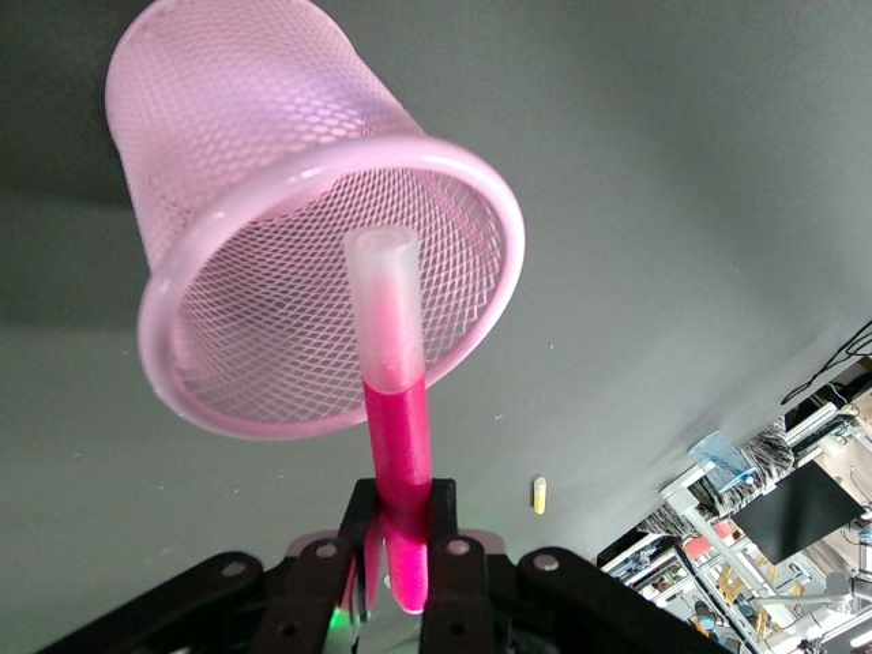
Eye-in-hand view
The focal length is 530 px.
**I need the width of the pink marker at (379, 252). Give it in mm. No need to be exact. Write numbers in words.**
fourteen millimetres

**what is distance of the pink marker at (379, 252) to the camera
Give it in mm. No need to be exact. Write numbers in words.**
one hundred three millimetres

